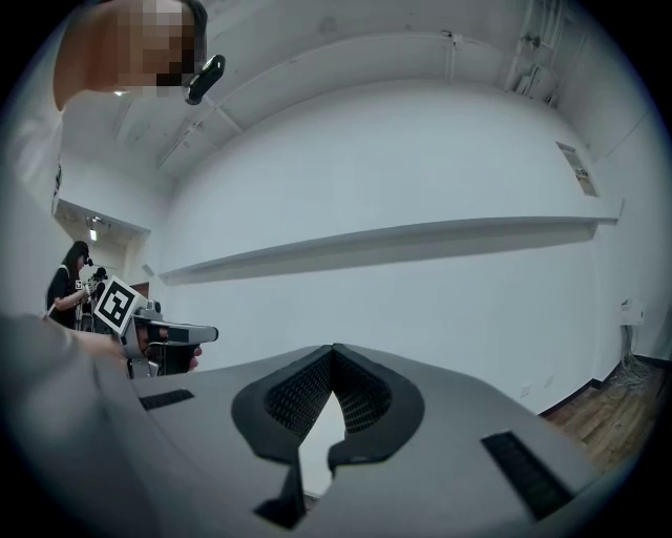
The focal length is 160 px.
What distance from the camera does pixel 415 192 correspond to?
0.736 metres

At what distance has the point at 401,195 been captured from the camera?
2.475ft

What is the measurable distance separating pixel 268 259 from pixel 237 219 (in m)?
0.405

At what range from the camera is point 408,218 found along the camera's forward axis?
72.5 cm

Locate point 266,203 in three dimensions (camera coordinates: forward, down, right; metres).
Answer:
(1.019, -0.443, -0.488)

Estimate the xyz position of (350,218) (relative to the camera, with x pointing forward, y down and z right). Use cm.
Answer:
(81.5, -25.6, 7.6)

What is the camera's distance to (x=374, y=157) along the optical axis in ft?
2.759

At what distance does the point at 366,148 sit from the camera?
0.866 metres

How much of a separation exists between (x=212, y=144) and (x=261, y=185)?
4.396 feet

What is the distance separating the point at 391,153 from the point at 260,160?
1.059 m

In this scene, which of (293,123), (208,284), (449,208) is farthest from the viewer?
(208,284)

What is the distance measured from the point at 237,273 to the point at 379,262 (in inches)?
43.50

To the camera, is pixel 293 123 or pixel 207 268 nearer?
pixel 293 123

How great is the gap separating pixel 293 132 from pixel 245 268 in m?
1.216

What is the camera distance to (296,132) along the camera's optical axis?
1.084 metres

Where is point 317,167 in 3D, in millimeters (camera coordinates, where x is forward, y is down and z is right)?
(943, -651, -119)

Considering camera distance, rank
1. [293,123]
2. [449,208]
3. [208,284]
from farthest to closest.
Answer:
1. [208,284]
2. [293,123]
3. [449,208]

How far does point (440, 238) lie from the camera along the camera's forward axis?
2.654 feet

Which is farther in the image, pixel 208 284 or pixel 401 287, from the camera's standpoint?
pixel 208 284

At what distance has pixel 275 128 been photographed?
1193 millimetres

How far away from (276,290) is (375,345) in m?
0.723

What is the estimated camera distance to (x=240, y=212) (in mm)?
1088

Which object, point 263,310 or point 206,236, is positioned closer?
point 263,310
